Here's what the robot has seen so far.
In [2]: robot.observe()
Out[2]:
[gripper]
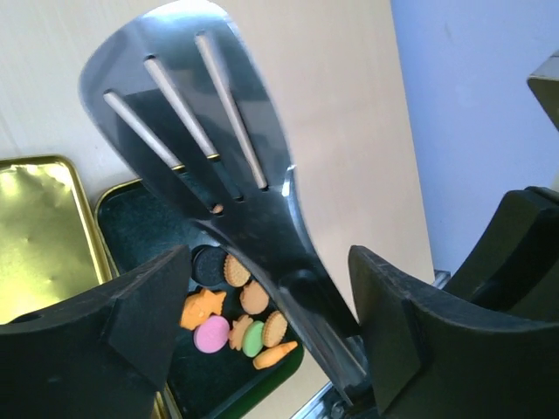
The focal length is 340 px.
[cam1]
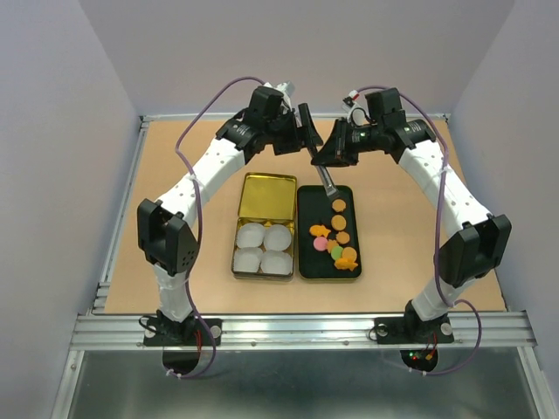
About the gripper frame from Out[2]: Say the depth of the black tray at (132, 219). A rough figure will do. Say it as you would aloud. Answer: thirty-five centimetres
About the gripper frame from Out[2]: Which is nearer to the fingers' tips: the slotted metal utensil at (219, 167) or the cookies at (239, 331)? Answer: the slotted metal utensil
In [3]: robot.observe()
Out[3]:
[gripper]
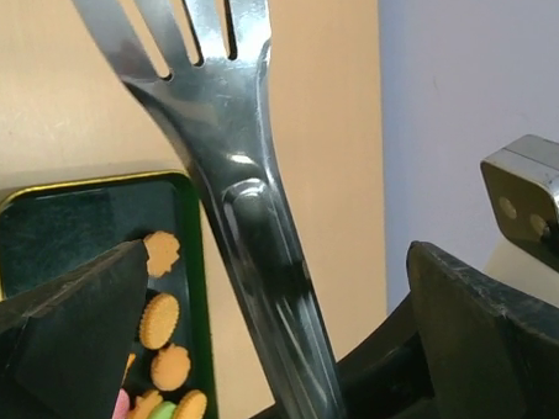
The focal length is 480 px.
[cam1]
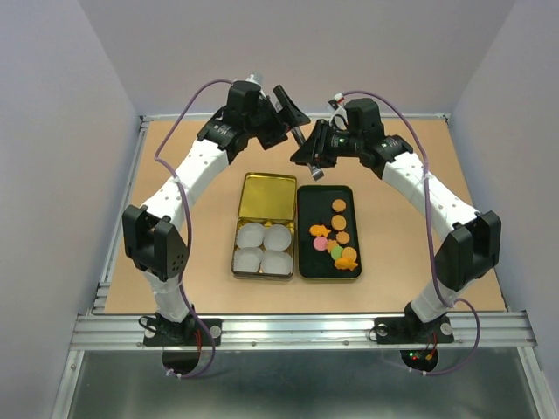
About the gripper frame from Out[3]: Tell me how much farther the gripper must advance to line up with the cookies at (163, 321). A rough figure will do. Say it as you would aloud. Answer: eleven centimetres
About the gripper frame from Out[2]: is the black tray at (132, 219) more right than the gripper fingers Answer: no
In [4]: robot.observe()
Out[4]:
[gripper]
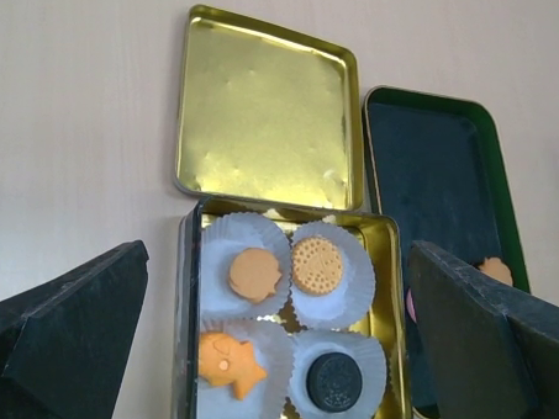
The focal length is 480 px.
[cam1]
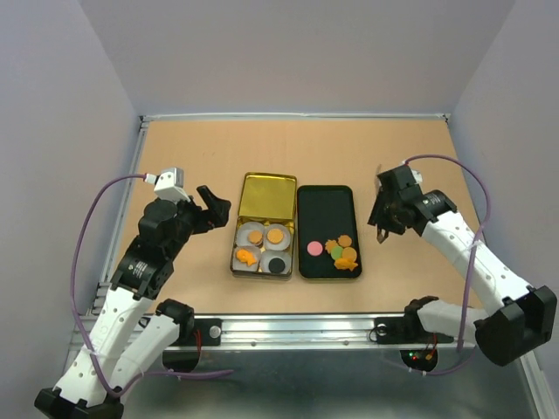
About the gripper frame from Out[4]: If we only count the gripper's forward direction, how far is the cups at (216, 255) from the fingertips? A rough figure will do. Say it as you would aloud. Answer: twelve centimetres
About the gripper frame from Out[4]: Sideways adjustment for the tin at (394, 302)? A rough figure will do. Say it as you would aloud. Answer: nine centimetres right
